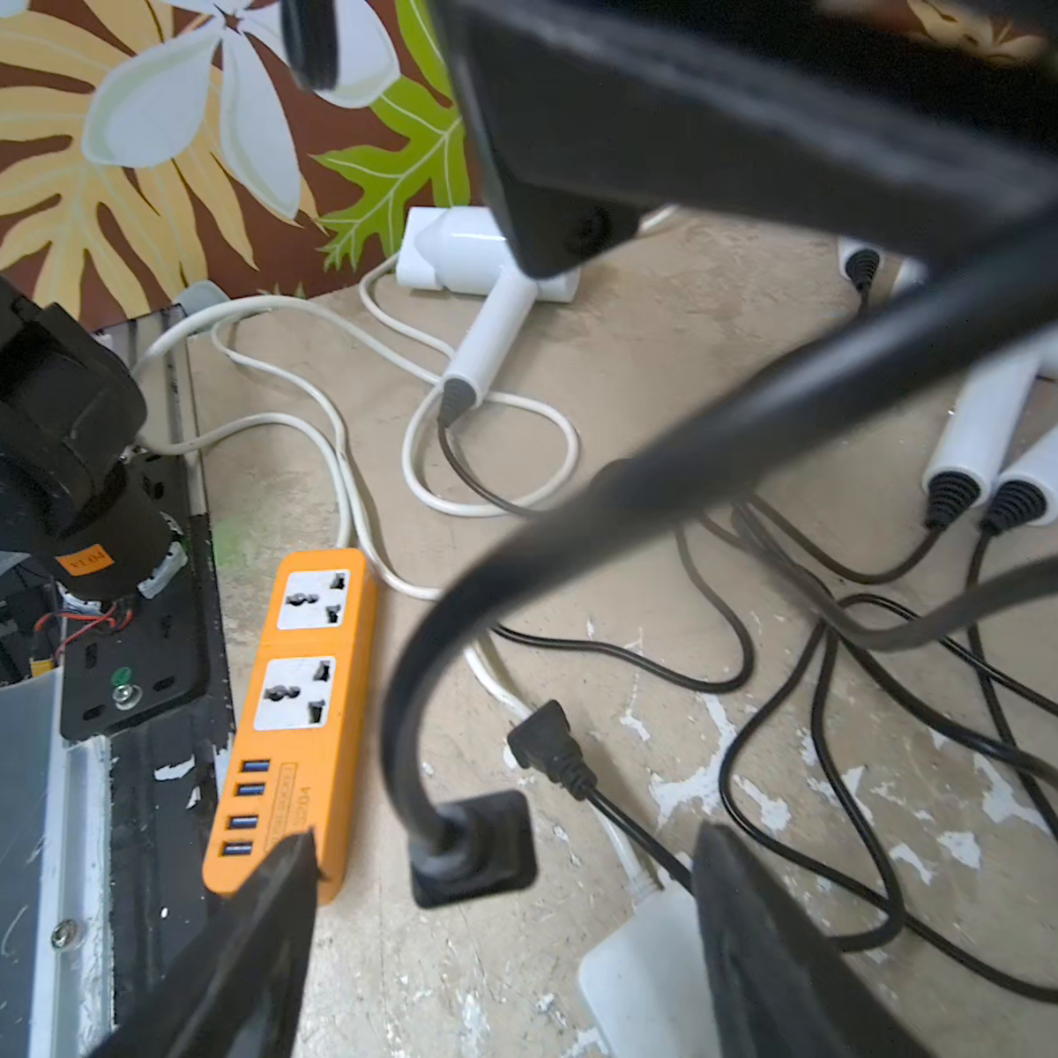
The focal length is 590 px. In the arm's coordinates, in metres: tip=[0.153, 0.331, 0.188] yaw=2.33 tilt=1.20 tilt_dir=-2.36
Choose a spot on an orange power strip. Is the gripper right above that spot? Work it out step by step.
Orange power strip: at (290, 777)
Where the gripper would land: (537, 1003)
Offset right in the image ≈ -0.104 m
Offset up in the image ≈ 0.072 m
Image right, in the arm's axes = (cos(yaw), sin(yaw)) = (cos(2.33), sin(2.33)) = (-0.688, 0.725)
Image up, in the arm's axes = (-sin(yaw), cos(yaw)) = (-0.725, -0.688)
Move = offset right × image right + offset up × image up = -0.104 × (-0.688, 0.725) + 0.072 × (-0.725, -0.688) = (0.019, -0.125) m
New position = tip + move = (0.153, 0.331) + (0.019, -0.125) = (0.172, 0.206) m
Length of the move = √(0.019² + (-0.125)²) = 0.126 m
Lined up (within 0.02 m)? 0.126 ≥ 0.02, so no
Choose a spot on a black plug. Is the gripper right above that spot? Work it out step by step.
Black plug: at (543, 743)
Where the gripper would land: (537, 1003)
Offset right in the image ≈ 0.006 m
Offset up in the image ≈ 0.081 m
Image right, in the arm's axes = (cos(yaw), sin(yaw)) = (cos(2.33), sin(2.33)) = (-0.688, 0.725)
Image up, in the arm's axes = (-sin(yaw), cos(yaw)) = (-0.725, -0.688)
Move = offset right × image right + offset up × image up = 0.006 × (-0.688, 0.725) + 0.081 × (-0.725, -0.688) = (-0.063, -0.051) m
New position = tip + move = (0.153, 0.331) + (-0.063, -0.051) = (0.090, 0.280) m
Length of the move = √((-0.063)² + (-0.051)²) = 0.081 m
Lined up (within 0.02 m)? 0.081 ≥ 0.02, so no
